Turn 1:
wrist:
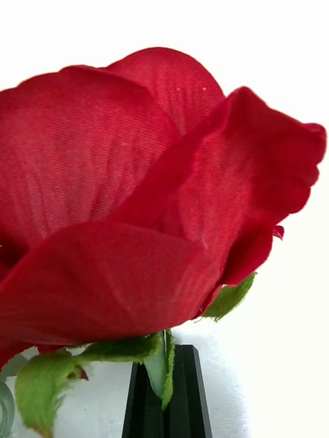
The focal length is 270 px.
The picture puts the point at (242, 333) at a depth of 4.3 inches.
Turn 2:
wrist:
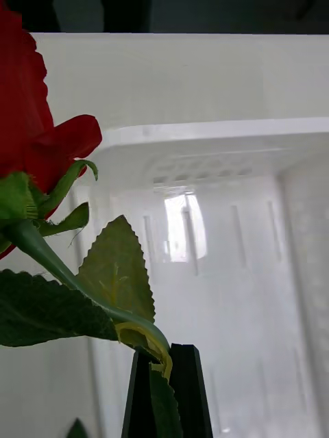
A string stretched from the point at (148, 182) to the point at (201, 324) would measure 6.7 inches.
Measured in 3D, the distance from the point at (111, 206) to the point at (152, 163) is 3.2 inches.
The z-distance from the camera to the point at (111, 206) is 11.9 inches.
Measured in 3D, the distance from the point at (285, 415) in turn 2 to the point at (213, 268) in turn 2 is 7.4 inches.
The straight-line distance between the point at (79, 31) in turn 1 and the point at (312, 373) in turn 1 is 6.7 inches.
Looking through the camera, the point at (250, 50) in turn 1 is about 4.2 inches away.
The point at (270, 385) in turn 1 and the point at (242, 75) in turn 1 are 5.0 inches apart.
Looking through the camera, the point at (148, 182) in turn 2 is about 11.6 inches away.
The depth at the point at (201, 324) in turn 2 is 11.9 inches.
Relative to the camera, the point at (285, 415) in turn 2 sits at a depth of 12.1 inches.
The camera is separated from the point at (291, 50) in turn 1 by 4.1 inches.
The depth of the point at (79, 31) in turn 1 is 4.3 inches.
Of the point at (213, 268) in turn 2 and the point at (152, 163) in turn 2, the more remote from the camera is the point at (213, 268) in turn 2.
